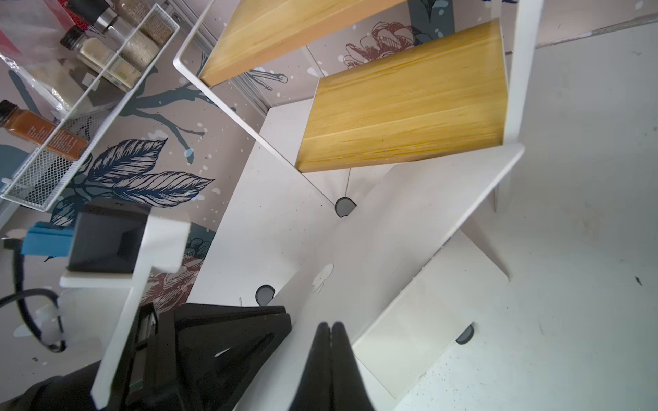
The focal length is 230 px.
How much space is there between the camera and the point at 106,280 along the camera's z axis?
4.20 inches

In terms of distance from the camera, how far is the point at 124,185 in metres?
0.548

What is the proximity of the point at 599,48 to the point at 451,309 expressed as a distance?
0.500 meters

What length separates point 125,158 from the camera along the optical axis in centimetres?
54.7

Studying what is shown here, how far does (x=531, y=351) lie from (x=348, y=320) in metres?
0.305

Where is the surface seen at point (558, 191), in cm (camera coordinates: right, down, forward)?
(34.1, -1.6, 34.3)

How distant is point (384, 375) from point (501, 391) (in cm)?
14.2

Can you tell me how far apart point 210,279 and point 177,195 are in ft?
0.795

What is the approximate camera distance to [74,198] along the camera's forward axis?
0.478m

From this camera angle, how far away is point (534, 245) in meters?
0.330

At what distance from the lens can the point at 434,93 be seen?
0.310 metres

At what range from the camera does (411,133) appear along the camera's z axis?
300 mm

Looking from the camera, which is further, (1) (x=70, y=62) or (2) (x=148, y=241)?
(1) (x=70, y=62)

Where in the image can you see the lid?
(409, 213)

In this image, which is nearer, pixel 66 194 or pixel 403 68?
pixel 403 68

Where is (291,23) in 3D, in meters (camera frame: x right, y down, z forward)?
(-0.033, -0.148, 0.203)

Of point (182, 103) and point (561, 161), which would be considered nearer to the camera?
point (561, 161)

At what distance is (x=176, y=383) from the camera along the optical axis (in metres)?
0.110
